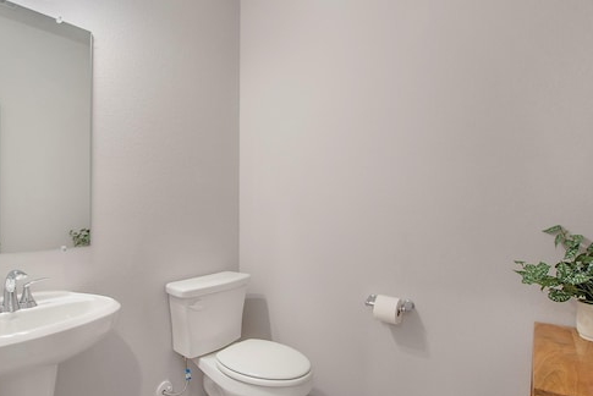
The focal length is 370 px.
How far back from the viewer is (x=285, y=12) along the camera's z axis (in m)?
2.09

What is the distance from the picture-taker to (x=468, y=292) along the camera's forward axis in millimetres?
1562

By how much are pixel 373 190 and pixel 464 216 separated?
1.34 ft

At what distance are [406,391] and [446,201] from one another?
88cm

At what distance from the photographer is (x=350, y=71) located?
1.87 m

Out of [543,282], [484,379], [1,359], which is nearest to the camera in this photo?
[1,359]

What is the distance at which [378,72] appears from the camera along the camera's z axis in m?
1.79

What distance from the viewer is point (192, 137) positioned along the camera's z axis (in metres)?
1.96

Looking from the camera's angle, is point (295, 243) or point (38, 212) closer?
point (38, 212)

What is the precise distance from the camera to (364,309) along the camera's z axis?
1.81 meters

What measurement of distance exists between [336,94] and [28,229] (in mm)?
1472

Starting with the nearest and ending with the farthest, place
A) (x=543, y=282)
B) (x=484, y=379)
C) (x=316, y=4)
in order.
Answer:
(x=543, y=282), (x=484, y=379), (x=316, y=4)

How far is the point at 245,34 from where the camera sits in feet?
7.38

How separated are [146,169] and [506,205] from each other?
1559 mm

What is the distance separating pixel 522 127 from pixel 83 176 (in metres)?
1.75

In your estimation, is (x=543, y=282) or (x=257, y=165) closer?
(x=543, y=282)

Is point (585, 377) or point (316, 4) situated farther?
point (316, 4)

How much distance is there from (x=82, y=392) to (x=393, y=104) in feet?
5.99

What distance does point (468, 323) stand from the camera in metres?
1.56

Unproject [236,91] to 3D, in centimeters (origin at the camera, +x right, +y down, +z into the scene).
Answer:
(-36, -64, 224)

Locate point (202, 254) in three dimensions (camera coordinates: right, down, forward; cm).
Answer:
(-51, 31, 200)

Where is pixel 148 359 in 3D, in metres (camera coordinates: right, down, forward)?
(-0.70, 0.77, 1.73)

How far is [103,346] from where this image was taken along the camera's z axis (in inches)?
61.3
